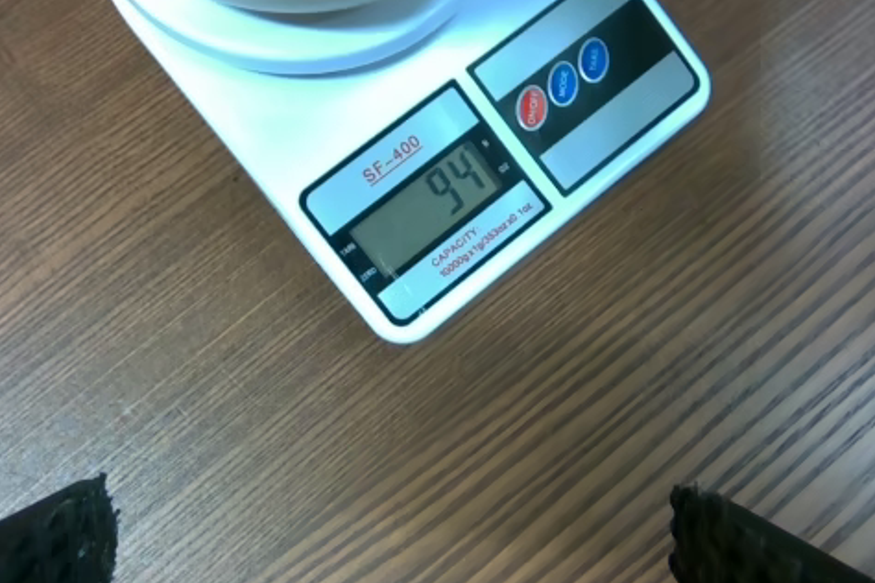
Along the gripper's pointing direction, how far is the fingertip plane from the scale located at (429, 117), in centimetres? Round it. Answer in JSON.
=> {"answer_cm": 14}
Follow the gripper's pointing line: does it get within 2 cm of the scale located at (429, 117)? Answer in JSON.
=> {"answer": false}
